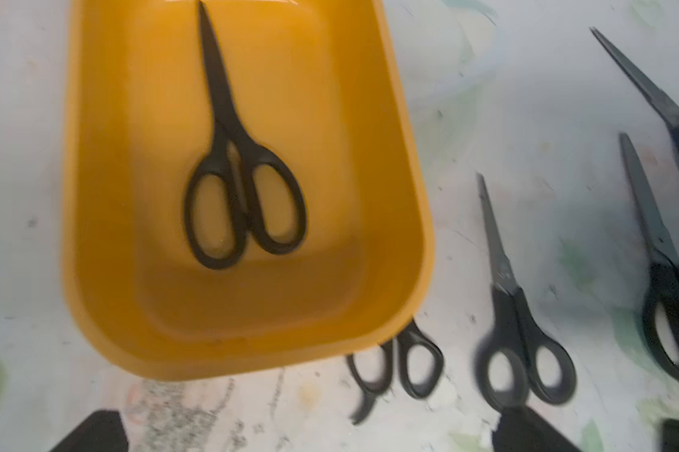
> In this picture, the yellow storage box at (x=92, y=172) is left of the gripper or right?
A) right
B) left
B
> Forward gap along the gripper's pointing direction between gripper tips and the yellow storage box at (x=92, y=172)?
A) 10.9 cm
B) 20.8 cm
A
